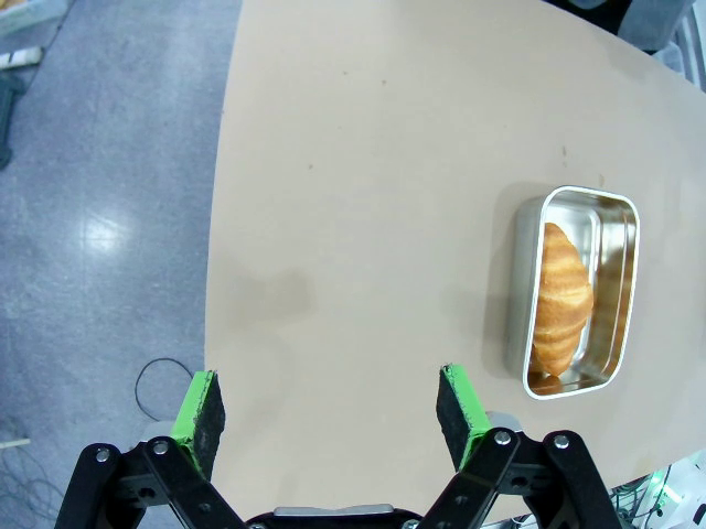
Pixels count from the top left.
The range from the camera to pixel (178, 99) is 110 centimeters.
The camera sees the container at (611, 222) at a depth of 34 centimeters.
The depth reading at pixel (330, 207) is 32 centimeters.
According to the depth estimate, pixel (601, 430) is 41 centimeters from the camera.
